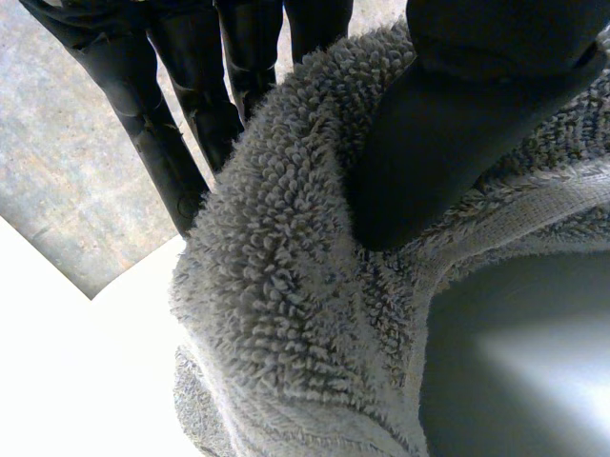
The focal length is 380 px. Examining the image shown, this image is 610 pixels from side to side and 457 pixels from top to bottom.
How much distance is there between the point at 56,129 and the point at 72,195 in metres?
0.108

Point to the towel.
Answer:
(285, 314)

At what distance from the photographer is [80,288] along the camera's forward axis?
0.656 meters

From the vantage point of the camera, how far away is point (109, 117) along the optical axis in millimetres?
598

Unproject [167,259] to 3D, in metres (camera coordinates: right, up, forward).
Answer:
(-0.232, -0.047, 0.625)

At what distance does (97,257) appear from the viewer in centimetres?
65.8

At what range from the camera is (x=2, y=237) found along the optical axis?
58.2cm

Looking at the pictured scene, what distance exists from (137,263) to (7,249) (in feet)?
0.627

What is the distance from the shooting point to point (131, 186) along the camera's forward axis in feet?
2.092

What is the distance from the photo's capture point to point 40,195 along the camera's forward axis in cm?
60.6

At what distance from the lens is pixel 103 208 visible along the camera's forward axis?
0.637 meters

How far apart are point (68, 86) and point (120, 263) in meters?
0.300

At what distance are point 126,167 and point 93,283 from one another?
21.9 cm

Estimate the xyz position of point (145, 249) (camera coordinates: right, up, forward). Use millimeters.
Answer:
(-290, -33, 673)

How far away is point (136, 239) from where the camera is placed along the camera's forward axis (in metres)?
0.666
